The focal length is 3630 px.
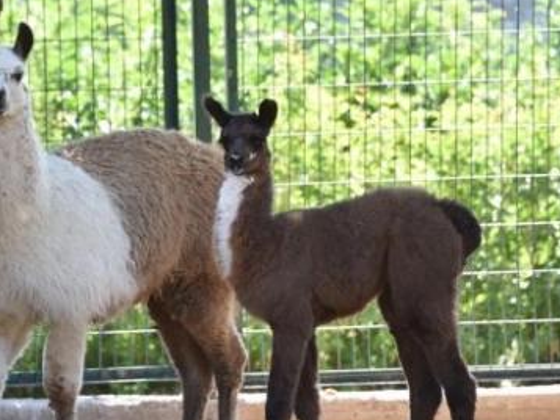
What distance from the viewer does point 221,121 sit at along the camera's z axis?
580 inches

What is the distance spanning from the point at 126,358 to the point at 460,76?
225 cm

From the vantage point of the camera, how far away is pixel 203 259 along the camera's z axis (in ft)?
55.0

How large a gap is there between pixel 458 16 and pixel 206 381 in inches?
103

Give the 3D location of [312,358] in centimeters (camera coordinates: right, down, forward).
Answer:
(14, 61, 1497)

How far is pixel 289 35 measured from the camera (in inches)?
717

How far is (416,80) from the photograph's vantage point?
18.2m

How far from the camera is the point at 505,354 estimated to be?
1842 centimetres

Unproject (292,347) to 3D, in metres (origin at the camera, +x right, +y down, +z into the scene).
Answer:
(0.05, 0.54, 14.37)

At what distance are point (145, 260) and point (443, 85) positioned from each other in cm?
294

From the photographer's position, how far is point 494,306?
18383mm

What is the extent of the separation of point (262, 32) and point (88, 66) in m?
0.96

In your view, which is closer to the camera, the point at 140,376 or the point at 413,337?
the point at 413,337

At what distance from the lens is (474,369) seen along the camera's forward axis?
17774 mm

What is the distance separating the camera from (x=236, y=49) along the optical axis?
712 inches

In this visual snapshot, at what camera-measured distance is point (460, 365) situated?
14.6 m

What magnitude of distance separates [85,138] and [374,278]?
3168 millimetres

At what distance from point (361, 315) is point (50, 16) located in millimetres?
2263

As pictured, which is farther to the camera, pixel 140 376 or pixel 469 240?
pixel 140 376

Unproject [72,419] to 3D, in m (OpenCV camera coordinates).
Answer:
(-0.90, 0.91, 15.76)

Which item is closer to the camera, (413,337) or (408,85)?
(413,337)
